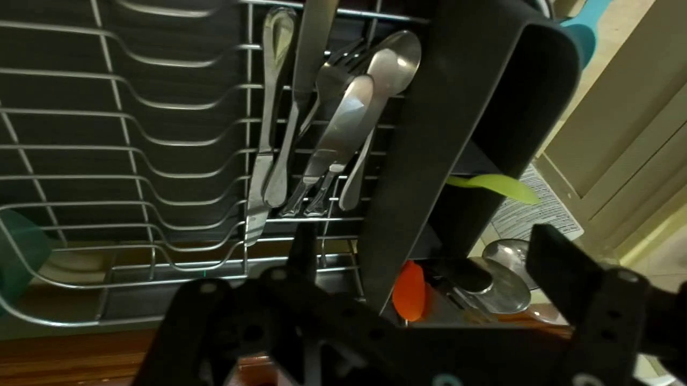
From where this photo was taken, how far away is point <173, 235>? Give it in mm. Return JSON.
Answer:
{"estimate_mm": 387}
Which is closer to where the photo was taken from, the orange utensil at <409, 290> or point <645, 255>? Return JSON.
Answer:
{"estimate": "orange utensil at <409, 290>"}
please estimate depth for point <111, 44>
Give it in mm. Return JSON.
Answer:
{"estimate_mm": 257}
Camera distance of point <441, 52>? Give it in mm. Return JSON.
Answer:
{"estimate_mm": 267}
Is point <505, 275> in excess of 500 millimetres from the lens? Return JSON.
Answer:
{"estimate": false}
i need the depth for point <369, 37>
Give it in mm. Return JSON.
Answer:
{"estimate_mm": 286}
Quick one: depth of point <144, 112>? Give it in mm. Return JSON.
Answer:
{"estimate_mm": 294}
